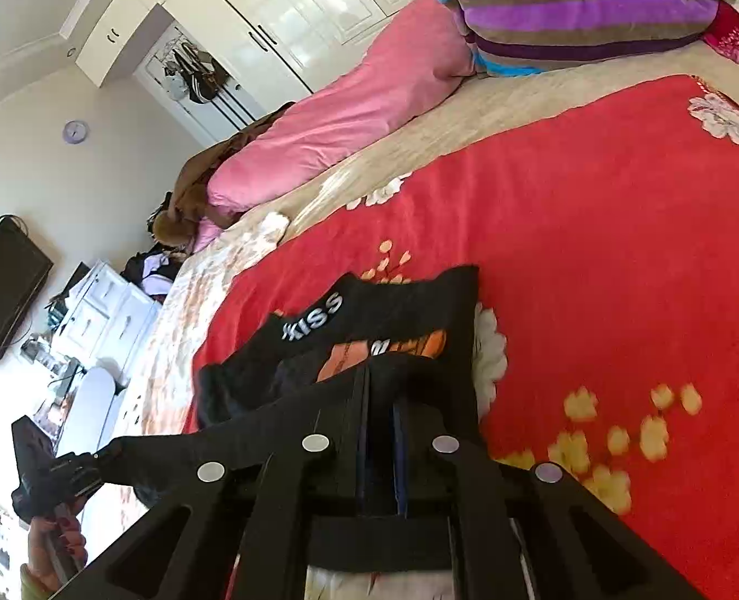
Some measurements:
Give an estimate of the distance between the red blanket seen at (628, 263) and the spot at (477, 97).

517 mm

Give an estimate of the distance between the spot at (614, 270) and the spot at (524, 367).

104 mm

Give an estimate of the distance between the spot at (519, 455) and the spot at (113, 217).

2677 mm

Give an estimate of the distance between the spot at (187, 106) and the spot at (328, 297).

3472 mm

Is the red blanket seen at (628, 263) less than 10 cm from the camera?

no

